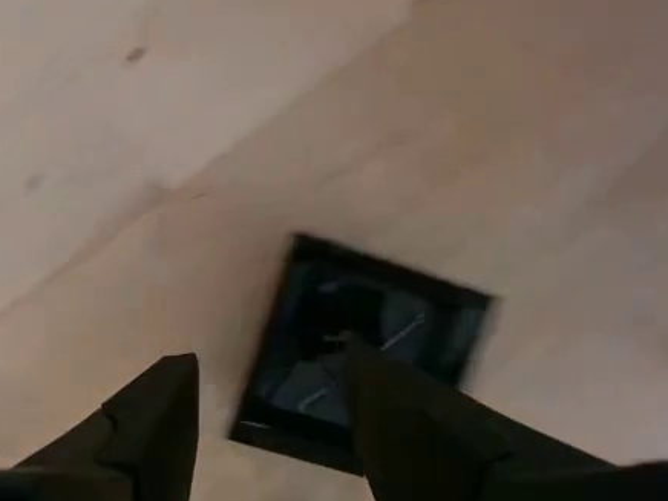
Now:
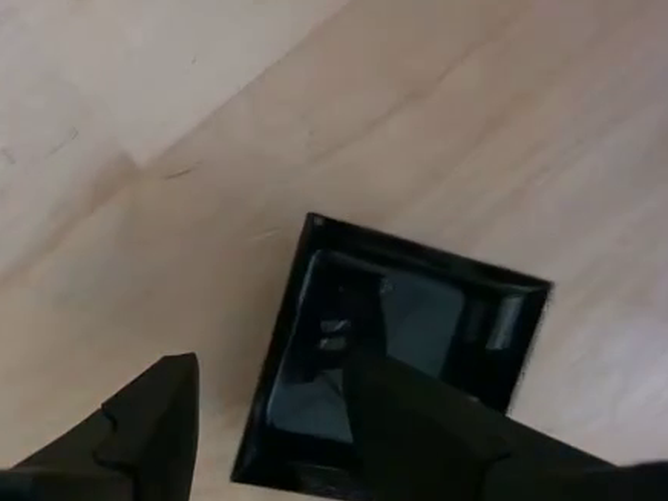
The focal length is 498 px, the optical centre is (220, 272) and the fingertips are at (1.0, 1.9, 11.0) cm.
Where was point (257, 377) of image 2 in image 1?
[251, 361]
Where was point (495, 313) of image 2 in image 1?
[451, 319]
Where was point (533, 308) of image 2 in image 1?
[478, 317]
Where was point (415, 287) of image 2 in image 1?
[385, 294]
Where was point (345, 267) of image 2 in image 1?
[325, 276]
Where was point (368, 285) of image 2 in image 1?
[344, 291]
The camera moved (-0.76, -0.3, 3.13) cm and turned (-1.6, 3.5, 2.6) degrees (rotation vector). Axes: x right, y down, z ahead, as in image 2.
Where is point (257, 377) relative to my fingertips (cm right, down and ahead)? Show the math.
Same point in image 1: (251, 361)
Lens distortion: small
With the camera's turn undone = (251, 361) rotated by (1.6, -3.5, -2.6) degrees = (224, 346)
Disparity in x = 224 - 257 = -33 px
Pixels from centre = 224 - 220 = 4 px
Depth = (focal length * move right - pixels from centre * move ahead) / disparity = (498 * (-0.76) - 4 * 3.13) / (-33) = (-378.48 - 12.52) / (-33) = -391 / (-33) = 11.8 cm
Right of the camera = (x - centre x) * depth / focal length = (257 - 220) * 11.8 / 498 = 0.9 cm
Down from the camera = (y - centre y) * depth / focal length = (377 - 272) * 11.8 / 498 = 2.5 cm
From the fingertips = (right, down, depth) - fingertips = (0.9, 2.5, 11.8) - (1.0, 1.9, 11.0) = (-0.1, 0.6, 0.8) cm
Between the fingers? maybe
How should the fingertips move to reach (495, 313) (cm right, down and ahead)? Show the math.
Same point in image 1: (451, 319)
Lens distortion: small
With the camera's turn undone = (451, 319) rotated by (1.6, -3.5, -2.6) degrees = (416, 294)
Disparity in x = 416 - 495 = -79 px
Pixels from centre = 416 - 220 = 196 px
Depth = (focal length * move right - pixels from centre * move ahead) / disparity = (498 * (-0.76) - 196 * 3.13) / (-79) = (-378.48 - 613.48) / (-79) = -991.96 / (-79) = 12.6 cm
Right of the camera = (x - centre x) * depth / focal length = (495 - 220) * 12.6 / 498 = 7.0 cm
Down from the camera = (y - centre y) * depth / focal length = (313 - 272) * 12.6 / 498 = 1.0 cm
From the fingertips = (right, down, depth) - fingertips = (7.0, 1.0, 12.6) - (1.0, 1.9, 11.0) = (6.0, -0.9, 1.6) cm
Between the fingers? no
